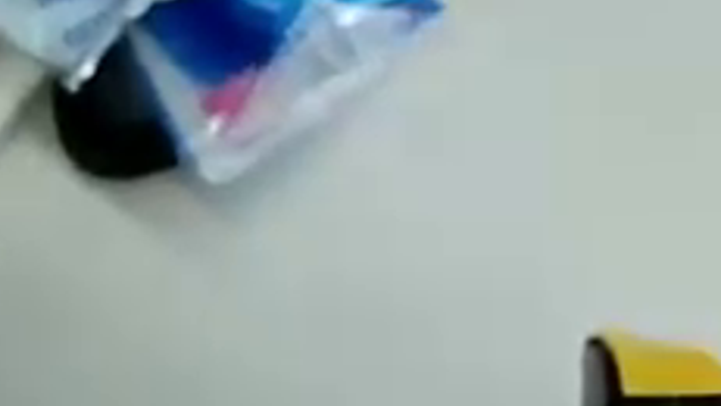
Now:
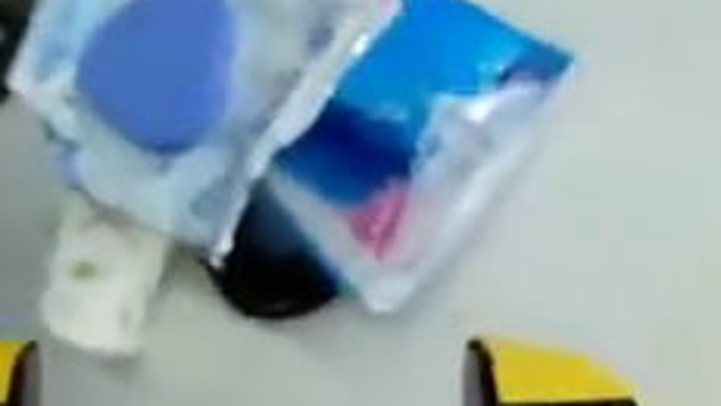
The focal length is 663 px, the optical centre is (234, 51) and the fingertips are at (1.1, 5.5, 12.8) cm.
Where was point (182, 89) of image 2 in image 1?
out of view
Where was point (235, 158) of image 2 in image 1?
[115, 2]
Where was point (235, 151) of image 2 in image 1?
out of view
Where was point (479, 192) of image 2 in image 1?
[327, 96]
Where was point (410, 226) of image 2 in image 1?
[256, 111]
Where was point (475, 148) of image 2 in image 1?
[336, 54]
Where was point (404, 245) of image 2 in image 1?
[246, 126]
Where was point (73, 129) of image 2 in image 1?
out of view
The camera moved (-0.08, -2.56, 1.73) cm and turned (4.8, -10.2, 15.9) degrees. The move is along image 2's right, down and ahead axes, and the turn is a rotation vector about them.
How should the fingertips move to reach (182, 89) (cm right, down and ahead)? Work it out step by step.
Same point in image 1: out of view, so can't triangulate
Depth by eye ≈ 24.6 cm
Right of the camera = (x - centre x) · depth / focal length = (182 - 234) · 24.6 / 663 = -1.9 cm
Down from the camera = (y - centre y) · depth / focal length = (89 - 51) · 24.6 / 663 = 1.4 cm
Offset = (right, down, depth) - fingertips = (-1.9, 1.4, 24.6) - (1.1, 5.5, 12.8) = (-3.0, -4.1, 11.8) cm
Between the fingers? no
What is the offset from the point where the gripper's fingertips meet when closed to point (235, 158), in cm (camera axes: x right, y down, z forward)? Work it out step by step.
Same point in image 1: (115, 2)
Lens distortion: small
Corrected for the turn = (115, 2) rotated by (-4.8, 10.2, -15.9) degrees = (232, 75)
Disparity in y = 75 - 158 = -83 px
Pixels from centre = 75 - 51 = 24 px
Depth = (focal length · move down - pixels from centre · move ahead) / disparity = (663 · (-2.56) - 24 · 1.73) / (-83) = (-1697.28 - 41.52) / (-83) = -1738.8 / (-83) = 20.9 cm
Right of the camera = (x - centre x) · depth / focal length = (235 - 234) · 20.9 / 663 = 0.0 cm
Down from the camera = (y - centre y) · depth / focal length = (158 - 51) · 20.9 / 663 = 3.4 cm
Offset = (right, down, depth) - fingertips = (0.0, 3.4, 20.9) - (1.1, 5.5, 12.8) = (-1.1, -2.1, 8.1) cm
Between the fingers? no
